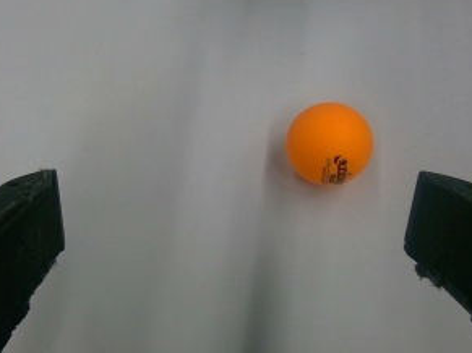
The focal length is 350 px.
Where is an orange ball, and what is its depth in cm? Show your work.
Location: (330, 140)
Edge pixels: (286, 143), (372, 143)
Size in the image = 372 - 286 = 86 px
Actual size: about 3.8 cm
Distance from the camera = focal length * actual size / size in the image = 350 * 3.8 / 86 = 15.5 cm
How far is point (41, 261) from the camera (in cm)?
6.9
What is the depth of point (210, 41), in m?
0.23
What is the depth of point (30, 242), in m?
0.07
